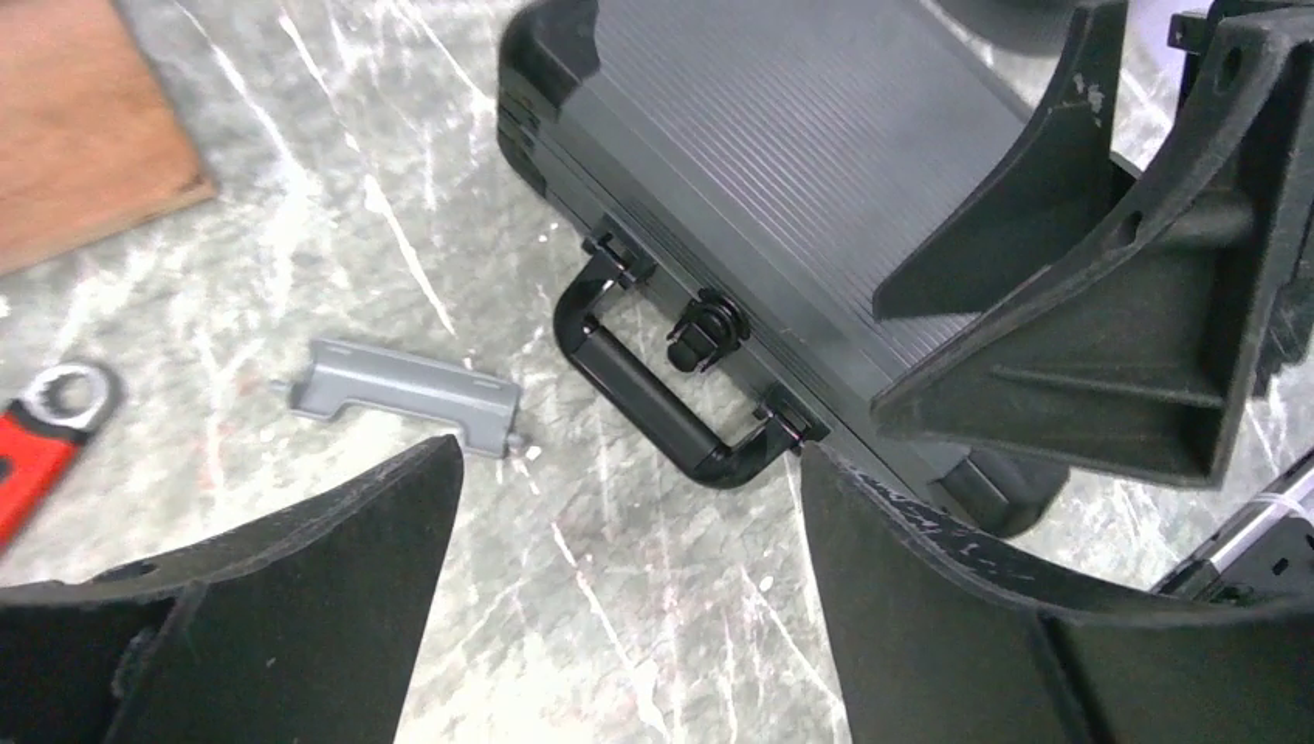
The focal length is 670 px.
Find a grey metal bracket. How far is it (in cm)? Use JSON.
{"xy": [411, 396], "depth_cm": 33.3}
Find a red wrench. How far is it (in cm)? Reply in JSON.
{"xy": [39, 427], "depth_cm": 28.8}
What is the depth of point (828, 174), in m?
0.313
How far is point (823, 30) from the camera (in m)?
0.336
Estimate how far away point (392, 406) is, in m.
0.331
